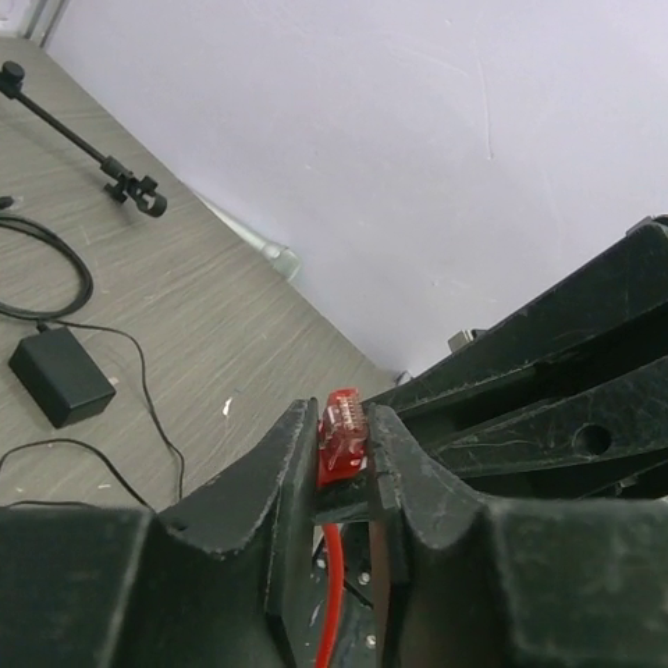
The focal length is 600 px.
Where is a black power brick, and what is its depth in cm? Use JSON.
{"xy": [52, 365], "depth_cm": 46.2}
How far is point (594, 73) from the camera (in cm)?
69.2
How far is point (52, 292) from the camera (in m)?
0.55
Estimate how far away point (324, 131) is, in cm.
80.4
